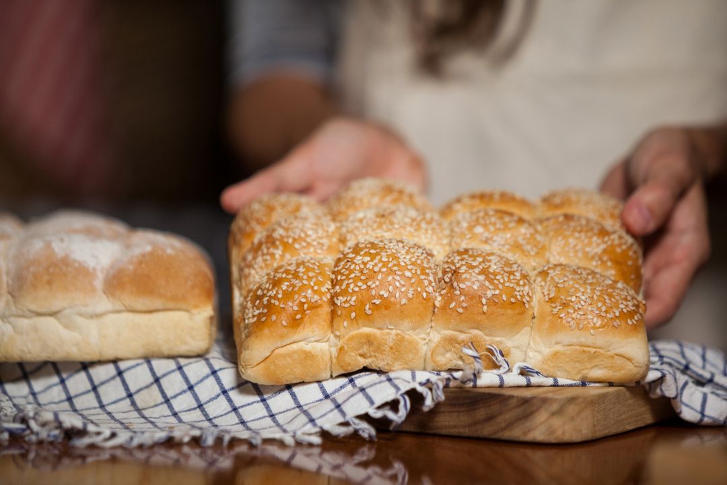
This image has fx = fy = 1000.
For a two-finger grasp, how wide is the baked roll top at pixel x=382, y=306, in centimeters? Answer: 5.8 cm
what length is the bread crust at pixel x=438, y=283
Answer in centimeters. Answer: 24.0 cm
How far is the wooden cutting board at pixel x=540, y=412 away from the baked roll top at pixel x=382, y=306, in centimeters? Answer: 10.7 cm
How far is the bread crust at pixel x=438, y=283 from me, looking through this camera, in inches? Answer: 23.3 in
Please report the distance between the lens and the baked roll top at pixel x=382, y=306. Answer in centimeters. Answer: 57.5 cm
